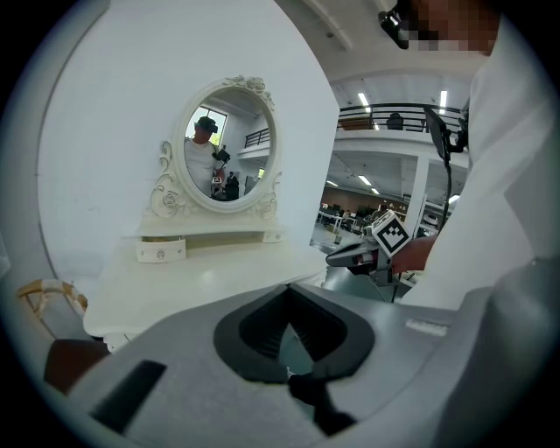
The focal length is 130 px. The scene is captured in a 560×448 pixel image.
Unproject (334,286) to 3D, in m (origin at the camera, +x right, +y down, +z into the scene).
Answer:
(0.765, 0.946, 1.768)

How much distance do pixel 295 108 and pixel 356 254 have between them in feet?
3.130

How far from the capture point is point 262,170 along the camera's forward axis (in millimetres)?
772

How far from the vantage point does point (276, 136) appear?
2.248 ft

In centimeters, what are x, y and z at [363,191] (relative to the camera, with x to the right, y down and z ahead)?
(348.8, -136.5, 512.5)

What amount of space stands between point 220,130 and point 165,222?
49.9 cm

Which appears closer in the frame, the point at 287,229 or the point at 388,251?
the point at 388,251

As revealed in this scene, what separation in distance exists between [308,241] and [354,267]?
1.079 m

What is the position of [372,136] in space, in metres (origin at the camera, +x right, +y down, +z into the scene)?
(1.960, -1.904, 2.263)

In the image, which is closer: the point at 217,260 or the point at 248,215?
the point at 217,260

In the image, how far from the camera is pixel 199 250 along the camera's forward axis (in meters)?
0.505

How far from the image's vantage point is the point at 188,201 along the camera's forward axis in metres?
0.517

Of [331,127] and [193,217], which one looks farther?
[331,127]

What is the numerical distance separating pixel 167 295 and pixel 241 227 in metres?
0.432

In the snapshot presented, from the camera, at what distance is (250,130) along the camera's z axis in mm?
636

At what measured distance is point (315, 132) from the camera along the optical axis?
0.927 m

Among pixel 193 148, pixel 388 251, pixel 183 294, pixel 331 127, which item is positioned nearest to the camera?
pixel 388 251

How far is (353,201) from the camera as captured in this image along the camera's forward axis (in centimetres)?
544.5

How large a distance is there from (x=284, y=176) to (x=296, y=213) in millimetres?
334

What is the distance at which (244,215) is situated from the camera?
738mm

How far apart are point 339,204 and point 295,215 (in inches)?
202.32

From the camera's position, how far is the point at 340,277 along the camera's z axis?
6.653 feet

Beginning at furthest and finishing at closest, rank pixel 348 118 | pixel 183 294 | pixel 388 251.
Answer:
pixel 348 118 → pixel 183 294 → pixel 388 251
